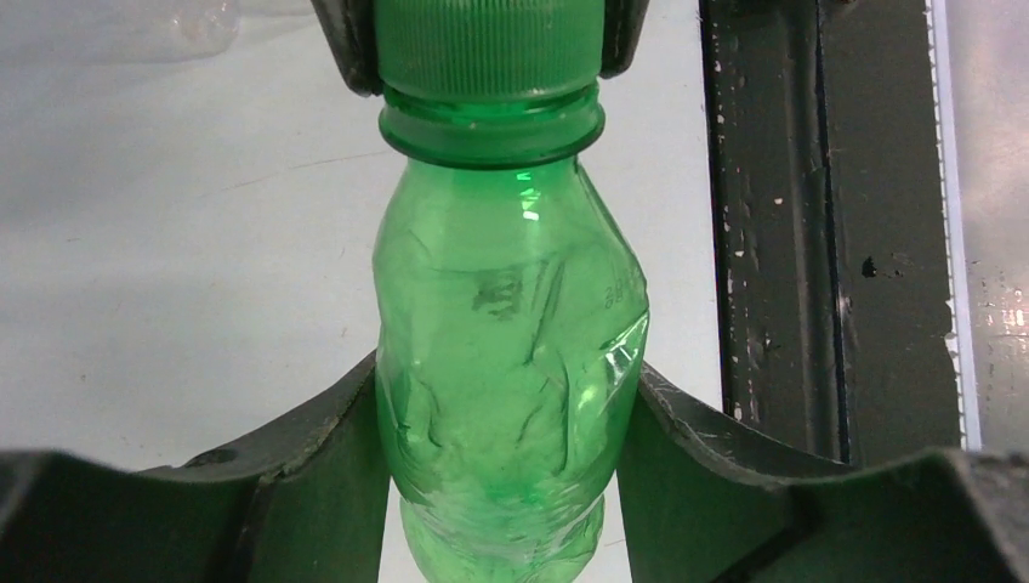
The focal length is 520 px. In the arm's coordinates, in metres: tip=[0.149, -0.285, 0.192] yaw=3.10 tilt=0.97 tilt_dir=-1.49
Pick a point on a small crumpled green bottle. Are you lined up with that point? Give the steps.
Small crumpled green bottle: at (510, 366)
Going straight down, the gripper lands at: (509, 354)
Error right in the picture: about 0.013 m
Error up in the picture: about 0.001 m
Picture right, in the arm's axes = (cos(yaw), sin(yaw)) = (cos(3.10), sin(3.10)) = (-0.999, 0.042)
Picture up, in the arm's axes = (-sin(yaw), cos(yaw)) = (-0.042, -0.999)
Move = error right * picture right + error up * picture up = 0.013 * (-0.999, 0.042) + 0.001 * (-0.042, -0.999) = (-0.013, 0.000) m
Target = tip + move = (0.149, -0.285) + (-0.013, 0.000) = (0.136, -0.285) m
Length of the move = sqrt((-0.013)^2 + 0.000^2) = 0.013 m
Lined up (within 0.02 m)? 0.013 < 0.02, so yes
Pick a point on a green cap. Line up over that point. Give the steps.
Green cap: at (492, 50)
Going straight down, the gripper lands at: (509, 354)
Error right in the picture: about 0.015 m (measured parallel to the ground, though from here the point appears left of the landing spot)
Error up in the picture: about 0.039 m
Picture right, in the arm's axes = (cos(yaw), sin(yaw)) = (cos(3.10), sin(3.10)) = (-0.999, 0.042)
Picture up, in the arm's axes = (-sin(yaw), cos(yaw)) = (-0.042, -0.999)
Move = error right * picture right + error up * picture up = 0.015 * (-0.999, 0.042) + 0.039 * (-0.042, -0.999) = (-0.017, -0.038) m
Target = tip + move = (0.149, -0.285) + (-0.017, -0.038) = (0.132, -0.323) m
Length of the move = sqrt((-0.017)^2 + (-0.038)^2) = 0.042 m
Lined up to begin with (within 0.02 m)? 0.042 >= 0.02, so no
